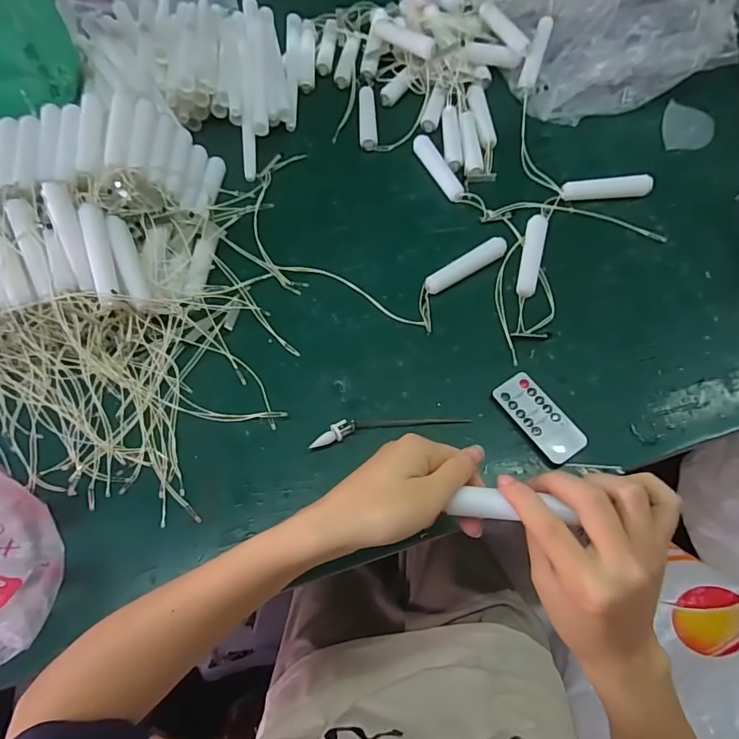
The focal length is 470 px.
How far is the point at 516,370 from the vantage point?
16.83 inches

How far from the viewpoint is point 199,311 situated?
46.4cm

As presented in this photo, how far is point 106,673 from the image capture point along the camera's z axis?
262 millimetres

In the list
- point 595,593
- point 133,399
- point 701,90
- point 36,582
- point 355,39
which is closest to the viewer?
point 595,593

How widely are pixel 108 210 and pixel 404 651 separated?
56.6 centimetres

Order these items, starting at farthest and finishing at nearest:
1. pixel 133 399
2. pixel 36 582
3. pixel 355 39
pixel 355 39, pixel 133 399, pixel 36 582

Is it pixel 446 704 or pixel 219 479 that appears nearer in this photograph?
pixel 219 479

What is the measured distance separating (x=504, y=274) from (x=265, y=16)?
16.97 inches

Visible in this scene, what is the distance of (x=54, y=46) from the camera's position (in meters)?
0.562

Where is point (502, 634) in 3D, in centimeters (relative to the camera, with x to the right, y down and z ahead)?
(15.7, 31.3, 52.0)

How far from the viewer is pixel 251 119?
0.563m

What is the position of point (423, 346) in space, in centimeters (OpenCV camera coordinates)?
(5.0, -1.9, 44.7)

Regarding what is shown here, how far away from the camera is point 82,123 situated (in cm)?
49.8

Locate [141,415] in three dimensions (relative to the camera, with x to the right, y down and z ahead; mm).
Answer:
(-202, 43, 422)

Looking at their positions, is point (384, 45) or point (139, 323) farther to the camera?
point (384, 45)

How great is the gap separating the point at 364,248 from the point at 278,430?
21.9 cm

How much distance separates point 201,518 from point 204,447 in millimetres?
62

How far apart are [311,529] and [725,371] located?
1.324 ft

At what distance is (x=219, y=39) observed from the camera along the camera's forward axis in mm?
633

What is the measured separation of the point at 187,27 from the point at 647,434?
66.0cm

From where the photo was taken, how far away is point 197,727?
2.390 ft

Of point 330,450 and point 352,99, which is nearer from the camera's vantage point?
point 330,450

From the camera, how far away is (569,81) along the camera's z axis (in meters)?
0.597
